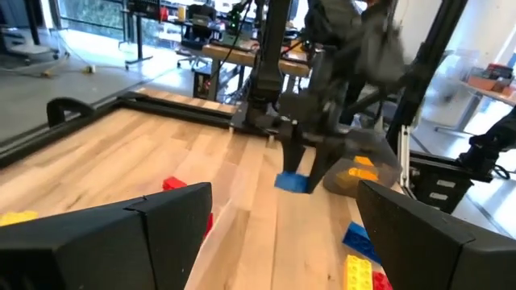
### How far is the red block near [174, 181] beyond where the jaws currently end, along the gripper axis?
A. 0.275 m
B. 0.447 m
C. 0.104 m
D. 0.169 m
A

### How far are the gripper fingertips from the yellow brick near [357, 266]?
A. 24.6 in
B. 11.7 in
B

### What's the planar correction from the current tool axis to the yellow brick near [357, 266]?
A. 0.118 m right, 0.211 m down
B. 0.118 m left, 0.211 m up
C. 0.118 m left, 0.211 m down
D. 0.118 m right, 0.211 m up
A

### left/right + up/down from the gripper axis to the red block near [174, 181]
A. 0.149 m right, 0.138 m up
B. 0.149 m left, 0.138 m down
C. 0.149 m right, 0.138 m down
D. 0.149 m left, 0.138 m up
B

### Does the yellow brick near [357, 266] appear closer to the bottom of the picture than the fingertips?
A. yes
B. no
A

